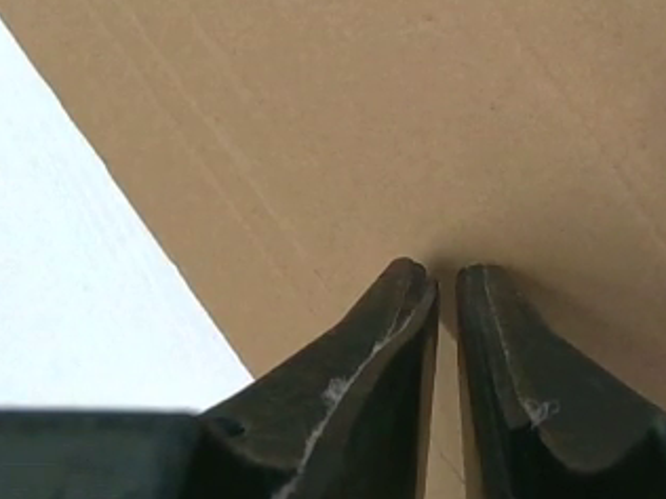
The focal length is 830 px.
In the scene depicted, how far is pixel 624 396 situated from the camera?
81 mm

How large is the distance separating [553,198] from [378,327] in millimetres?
50

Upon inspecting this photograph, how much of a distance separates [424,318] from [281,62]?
0.217 ft

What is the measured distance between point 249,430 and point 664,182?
85 millimetres

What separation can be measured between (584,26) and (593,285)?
4.5cm

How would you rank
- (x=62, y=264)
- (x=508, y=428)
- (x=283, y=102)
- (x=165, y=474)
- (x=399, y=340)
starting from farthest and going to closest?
(x=62, y=264), (x=283, y=102), (x=399, y=340), (x=508, y=428), (x=165, y=474)

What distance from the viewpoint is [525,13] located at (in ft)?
0.430

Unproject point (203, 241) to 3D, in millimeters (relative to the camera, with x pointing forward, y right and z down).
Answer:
(181, -27, -2)

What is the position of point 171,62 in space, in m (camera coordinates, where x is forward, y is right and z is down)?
(0.170, -0.032, -0.038)

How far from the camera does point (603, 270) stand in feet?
0.456

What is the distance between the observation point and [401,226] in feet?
0.512

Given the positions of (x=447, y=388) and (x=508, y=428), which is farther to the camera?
(x=447, y=388)

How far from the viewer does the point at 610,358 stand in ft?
0.472

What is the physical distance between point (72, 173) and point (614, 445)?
19.9 cm

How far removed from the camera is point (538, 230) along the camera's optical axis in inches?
5.61

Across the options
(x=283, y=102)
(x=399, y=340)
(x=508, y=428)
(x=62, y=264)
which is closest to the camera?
(x=508, y=428)

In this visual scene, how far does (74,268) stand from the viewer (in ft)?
0.820

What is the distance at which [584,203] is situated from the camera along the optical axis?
13.7 cm

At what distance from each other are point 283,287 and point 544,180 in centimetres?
6.2

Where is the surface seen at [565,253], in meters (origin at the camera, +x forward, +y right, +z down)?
(0.142, 0.041, 0.001)

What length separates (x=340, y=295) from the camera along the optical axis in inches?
6.61

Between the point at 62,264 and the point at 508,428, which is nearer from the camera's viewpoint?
the point at 508,428

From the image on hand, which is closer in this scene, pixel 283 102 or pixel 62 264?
pixel 283 102
